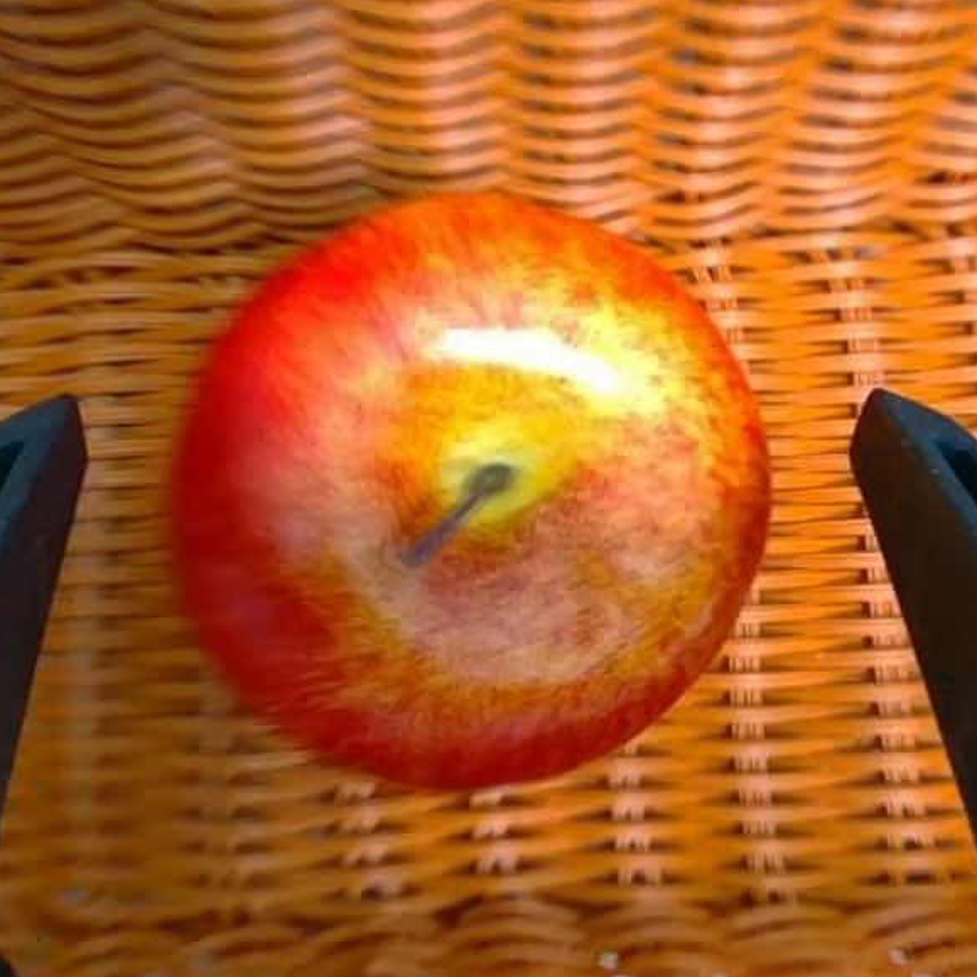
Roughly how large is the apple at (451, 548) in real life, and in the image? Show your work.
True size ≈ 7.2 cm
Opposite edges: (376, 775), (563, 214)
Size in the image = sqrt((563 - 376)^2 + (775 - 214)^2) = 591 px
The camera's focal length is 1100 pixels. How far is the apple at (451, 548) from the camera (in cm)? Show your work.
Distance from the camera = focal length * true size / size in the image = 1100 * 7.2 / 591 = 13.4 cm
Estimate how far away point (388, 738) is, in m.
0.13
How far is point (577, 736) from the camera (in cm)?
12.8
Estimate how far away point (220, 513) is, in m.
0.13
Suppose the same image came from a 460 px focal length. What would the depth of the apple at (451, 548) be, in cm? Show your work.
Distance from the camera = focal length * true size / size in the image = 460 * 7.2 / 591 = 5.6 cm
